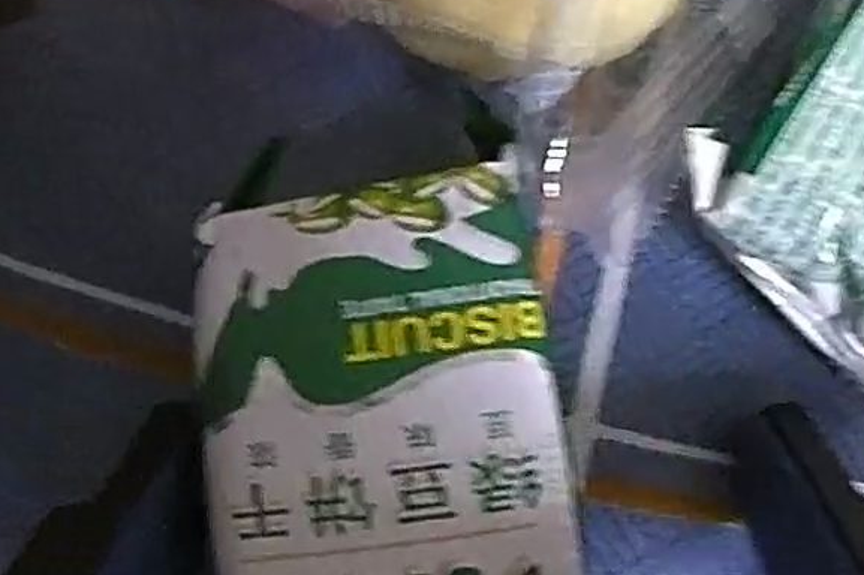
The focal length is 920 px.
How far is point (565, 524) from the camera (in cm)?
9.3
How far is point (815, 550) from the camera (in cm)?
8.7
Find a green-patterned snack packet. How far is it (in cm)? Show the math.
Pixel: (375, 382)
Endpoints: (205, 471), (561, 420)
Size in the image = sqrt((561 - 205)**2 + (471 - 420)**2) = 360 px
Actual size ~ 4.0 cm
Depth = focal length * actual size / size in the image = 920 * 4.0 / 360 = 10.2 cm
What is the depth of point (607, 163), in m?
0.112
